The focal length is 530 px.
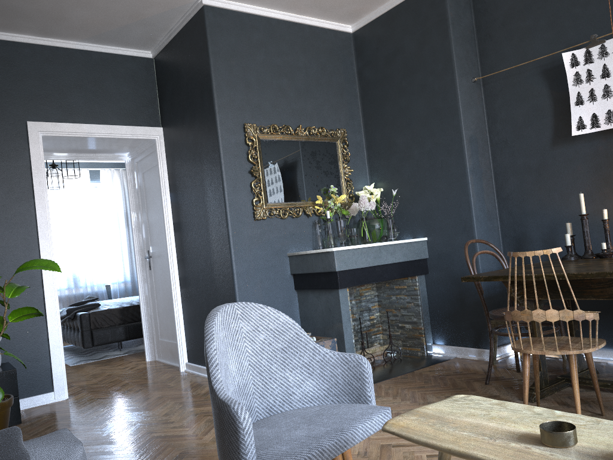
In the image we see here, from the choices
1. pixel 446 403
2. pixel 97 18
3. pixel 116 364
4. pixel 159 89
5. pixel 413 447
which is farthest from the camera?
pixel 116 364

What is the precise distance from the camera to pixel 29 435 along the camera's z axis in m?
3.39

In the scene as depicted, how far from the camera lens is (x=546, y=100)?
3796 mm

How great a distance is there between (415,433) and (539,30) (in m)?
3.57

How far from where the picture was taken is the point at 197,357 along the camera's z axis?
4725 mm

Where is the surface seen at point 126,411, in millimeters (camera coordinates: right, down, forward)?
(-1259, 1208, 3703)

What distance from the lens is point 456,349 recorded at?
4.21 meters

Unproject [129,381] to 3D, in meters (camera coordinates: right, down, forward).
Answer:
(-1.58, 1.27, 4.71)

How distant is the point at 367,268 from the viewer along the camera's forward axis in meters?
4.04

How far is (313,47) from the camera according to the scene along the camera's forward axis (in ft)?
15.4

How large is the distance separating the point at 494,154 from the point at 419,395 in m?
2.01

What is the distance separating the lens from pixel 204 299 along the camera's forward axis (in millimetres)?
4505

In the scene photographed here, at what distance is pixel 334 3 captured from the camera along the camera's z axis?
4.43m

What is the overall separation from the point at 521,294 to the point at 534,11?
2.18 meters

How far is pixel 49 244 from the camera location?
432 cm

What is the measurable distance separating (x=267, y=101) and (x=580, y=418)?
3.68 m

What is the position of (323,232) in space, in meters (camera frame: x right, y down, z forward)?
(0.15, -0.05, 4.57)

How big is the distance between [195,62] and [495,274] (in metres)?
2.89

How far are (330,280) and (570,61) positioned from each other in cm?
221

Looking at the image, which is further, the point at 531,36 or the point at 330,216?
the point at 330,216

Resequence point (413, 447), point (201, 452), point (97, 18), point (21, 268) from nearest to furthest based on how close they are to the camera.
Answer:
1. point (413, 447)
2. point (201, 452)
3. point (21, 268)
4. point (97, 18)

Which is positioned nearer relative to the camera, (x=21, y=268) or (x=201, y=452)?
(x=201, y=452)
